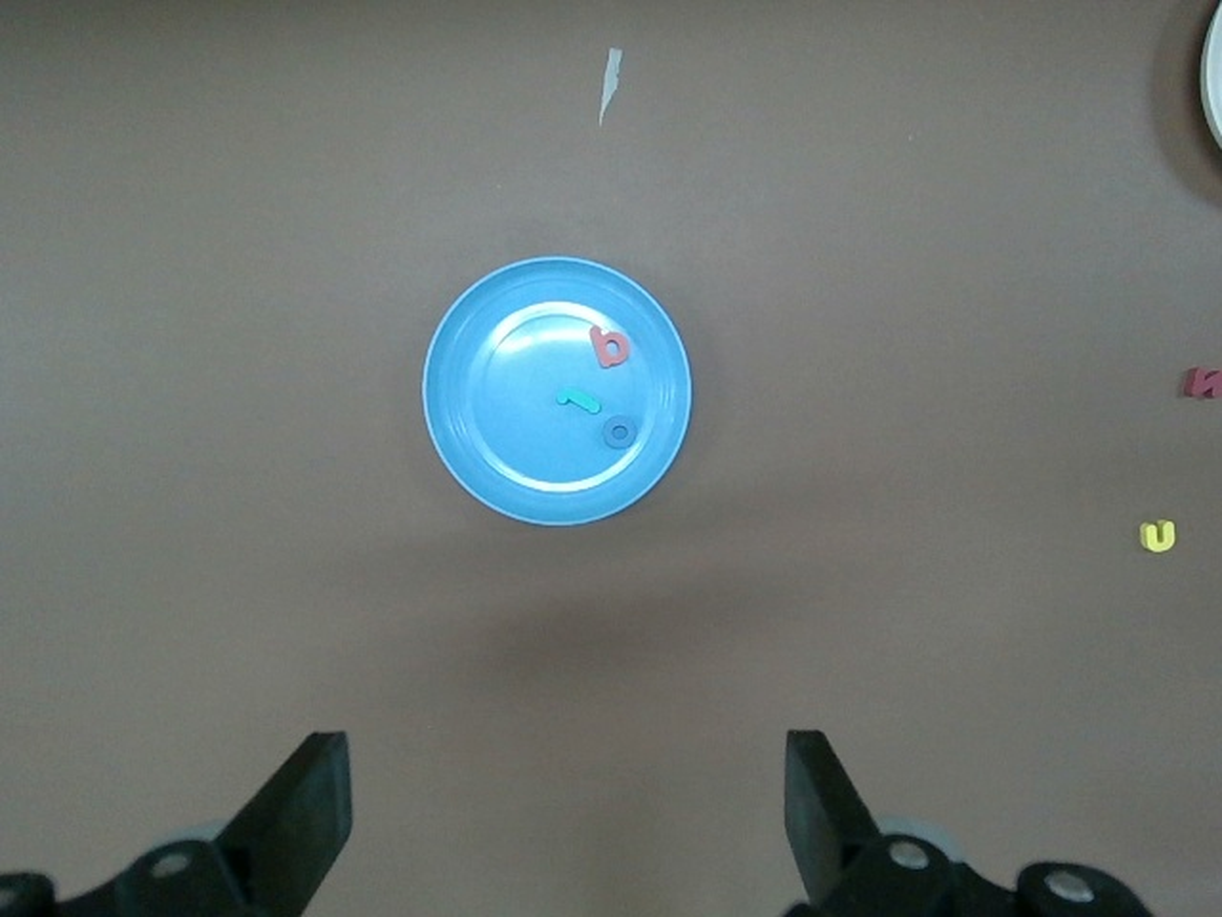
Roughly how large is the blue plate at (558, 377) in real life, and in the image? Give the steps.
Actual span ≈ 19.7 cm
Edge pixels: (497, 271), (616, 510)
Apparent span = √((616 - 497)² + (510 - 271)²) = 267 px
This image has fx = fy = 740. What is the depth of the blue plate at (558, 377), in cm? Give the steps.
Depth = focal length · actual span / apparent span = 740 · 19.7 / 267 = 54.6 cm
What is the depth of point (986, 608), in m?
0.61
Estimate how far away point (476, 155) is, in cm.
54.4
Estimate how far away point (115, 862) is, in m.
0.61
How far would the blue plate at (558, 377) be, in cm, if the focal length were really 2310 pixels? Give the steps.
Depth = focal length · actual span / apparent span = 2310 · 19.7 / 267 = 170.4 cm
